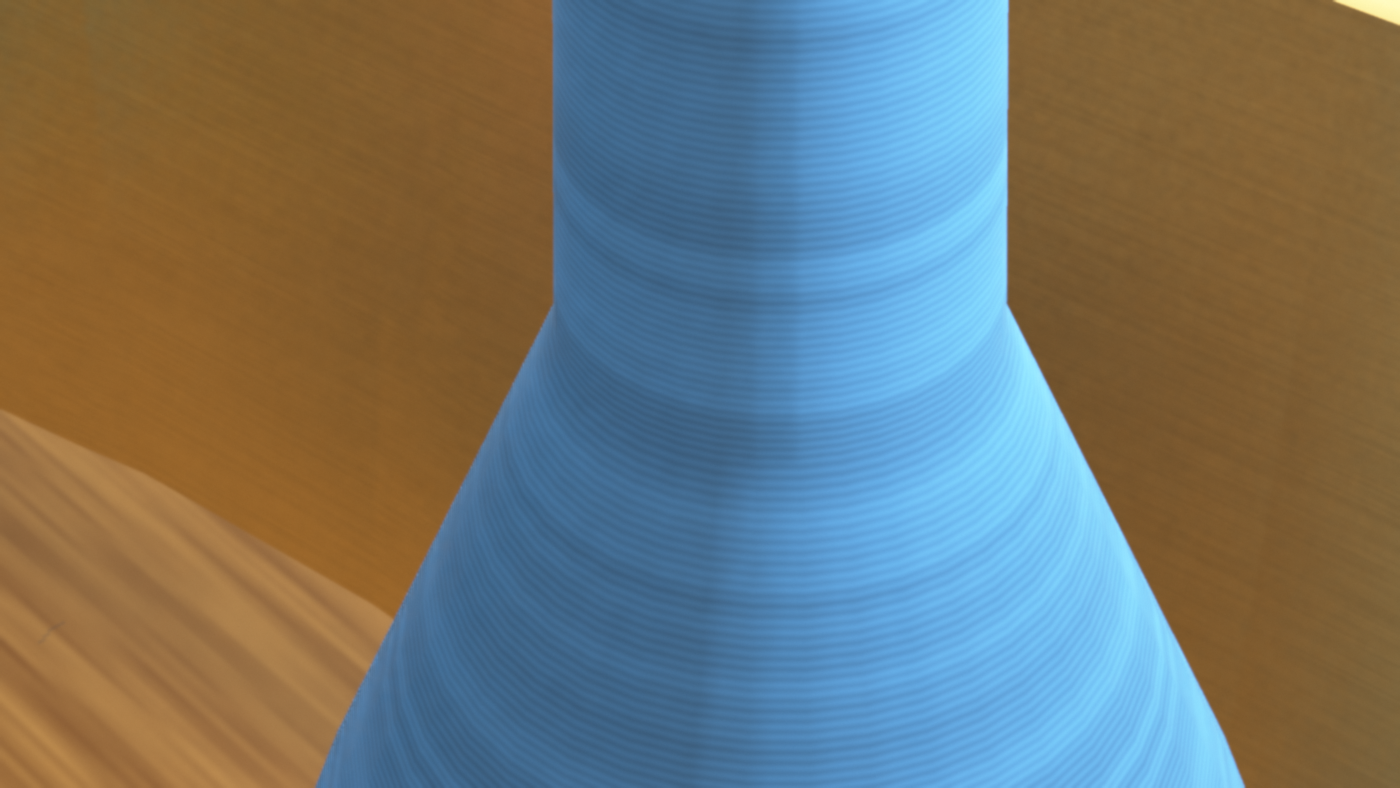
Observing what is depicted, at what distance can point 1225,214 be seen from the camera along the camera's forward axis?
1.159 feet

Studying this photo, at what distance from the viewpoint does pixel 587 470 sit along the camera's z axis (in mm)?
227

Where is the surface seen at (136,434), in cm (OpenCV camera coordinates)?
(-8.8, 0.6, 51.7)

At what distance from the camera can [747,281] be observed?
0.21m

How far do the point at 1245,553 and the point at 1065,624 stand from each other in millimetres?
144

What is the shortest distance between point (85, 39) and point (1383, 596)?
0.689ft

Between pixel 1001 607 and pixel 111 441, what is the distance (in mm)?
313

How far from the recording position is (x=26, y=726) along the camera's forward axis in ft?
1.77

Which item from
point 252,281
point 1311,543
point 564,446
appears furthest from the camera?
point 252,281

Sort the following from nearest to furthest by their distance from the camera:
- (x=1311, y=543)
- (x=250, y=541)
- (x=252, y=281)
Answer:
(x=1311, y=543) → (x=252, y=281) → (x=250, y=541)

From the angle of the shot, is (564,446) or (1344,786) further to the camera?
(1344,786)

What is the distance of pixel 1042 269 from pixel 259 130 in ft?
0.43

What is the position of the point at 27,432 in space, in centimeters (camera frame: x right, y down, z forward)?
(-12.2, 0.7, 59.9)

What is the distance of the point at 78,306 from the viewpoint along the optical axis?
50.7 centimetres

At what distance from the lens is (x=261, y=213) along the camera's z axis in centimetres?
46.6

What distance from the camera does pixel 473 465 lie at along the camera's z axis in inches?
9.79

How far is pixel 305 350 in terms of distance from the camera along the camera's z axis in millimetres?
475

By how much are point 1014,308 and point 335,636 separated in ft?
0.68

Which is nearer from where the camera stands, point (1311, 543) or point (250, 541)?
point (1311, 543)

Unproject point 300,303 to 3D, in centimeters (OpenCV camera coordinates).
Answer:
(-5.7, -1.3, 47.0)

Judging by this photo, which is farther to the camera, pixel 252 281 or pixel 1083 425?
pixel 252 281

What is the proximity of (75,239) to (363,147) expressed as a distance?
0.246ft

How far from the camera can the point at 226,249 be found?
0.48 m
